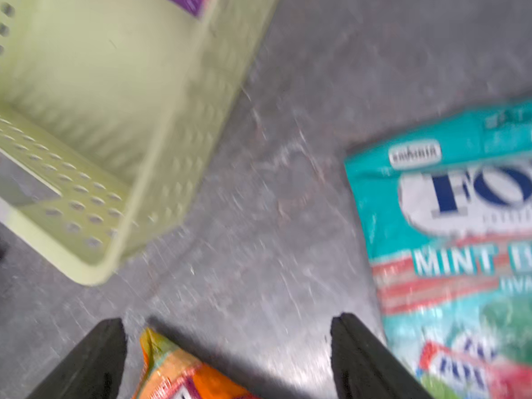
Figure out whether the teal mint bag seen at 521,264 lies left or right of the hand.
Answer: Right
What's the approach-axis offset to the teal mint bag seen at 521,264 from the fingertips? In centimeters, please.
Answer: 3.8 cm
